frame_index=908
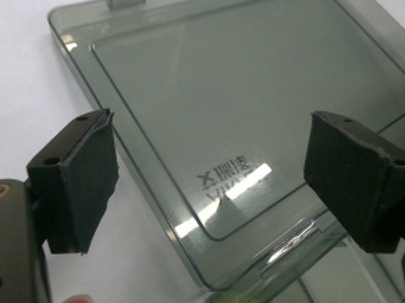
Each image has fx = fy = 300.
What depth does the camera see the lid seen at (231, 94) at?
Somewhere near 16.5cm.

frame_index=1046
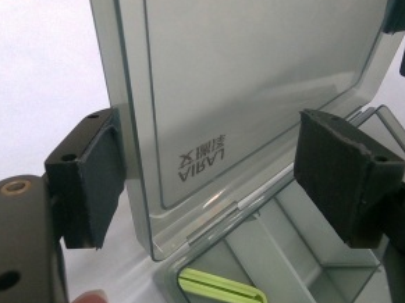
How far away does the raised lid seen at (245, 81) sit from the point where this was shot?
Around 11.7cm.

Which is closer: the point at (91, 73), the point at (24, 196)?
The point at (24, 196) is closer to the camera.

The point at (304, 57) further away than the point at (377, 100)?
no

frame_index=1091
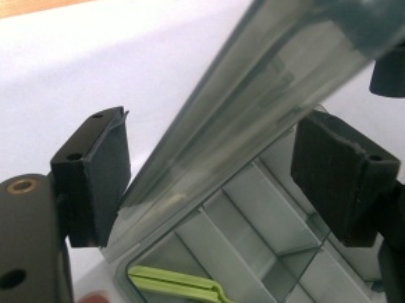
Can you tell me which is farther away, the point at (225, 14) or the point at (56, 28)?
The point at (225, 14) lies farther out.

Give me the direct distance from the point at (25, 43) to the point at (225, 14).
Roughly 20.0cm in a straight line.

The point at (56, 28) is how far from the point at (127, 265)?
About 17.7cm, straight-line.

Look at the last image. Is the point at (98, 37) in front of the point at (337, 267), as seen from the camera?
no

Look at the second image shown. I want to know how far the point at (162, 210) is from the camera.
The point at (162, 210) sits about 11.5cm away.

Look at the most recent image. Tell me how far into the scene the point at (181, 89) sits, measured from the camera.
Around 24.4cm.

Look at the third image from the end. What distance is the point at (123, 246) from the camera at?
12.2cm from the camera.

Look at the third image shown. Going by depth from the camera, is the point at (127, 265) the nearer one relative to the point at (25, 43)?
yes

